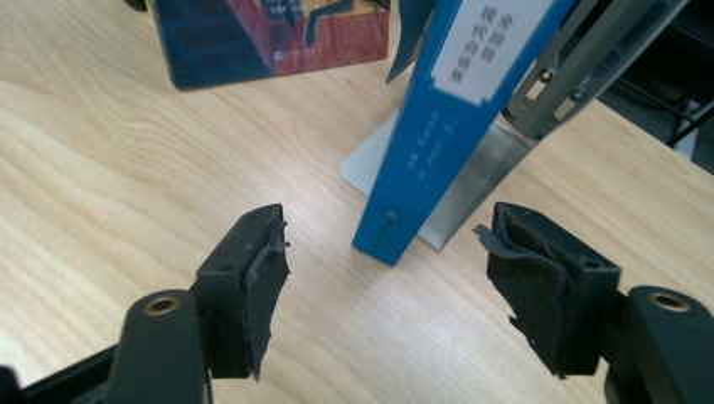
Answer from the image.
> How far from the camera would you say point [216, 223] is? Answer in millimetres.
202
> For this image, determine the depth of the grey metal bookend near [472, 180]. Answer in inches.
10.0
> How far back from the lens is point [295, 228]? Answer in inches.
8.3
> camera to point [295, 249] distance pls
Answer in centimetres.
20.4
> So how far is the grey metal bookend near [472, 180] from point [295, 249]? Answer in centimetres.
13.2
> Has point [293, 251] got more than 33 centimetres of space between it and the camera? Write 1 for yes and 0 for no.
0
